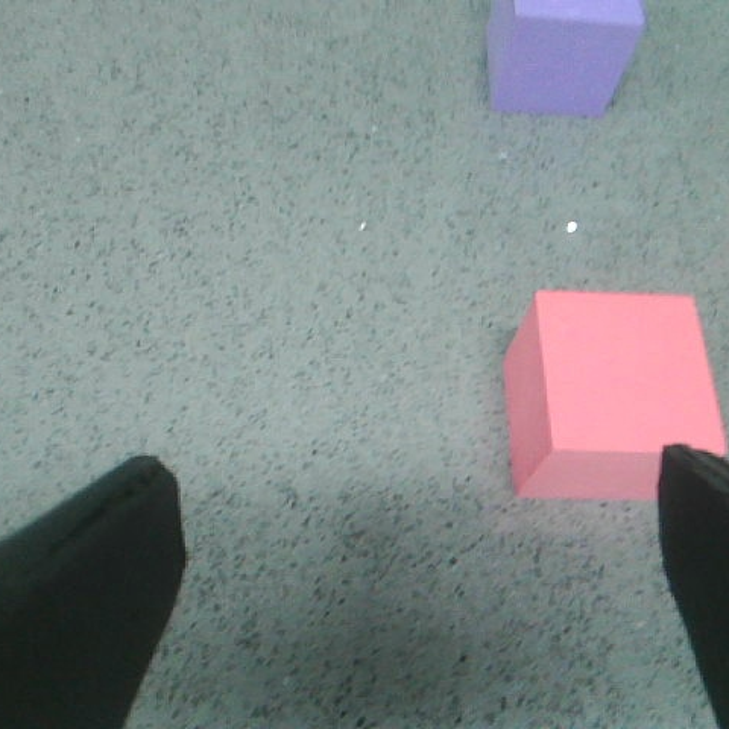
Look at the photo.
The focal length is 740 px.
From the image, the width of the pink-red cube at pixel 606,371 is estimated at 8.0 centimeters.
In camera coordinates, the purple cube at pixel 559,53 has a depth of 35.8 centimeters.
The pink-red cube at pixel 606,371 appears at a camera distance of 25.7 centimeters.
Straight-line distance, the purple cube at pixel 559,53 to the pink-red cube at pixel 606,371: 17.8 centimeters.
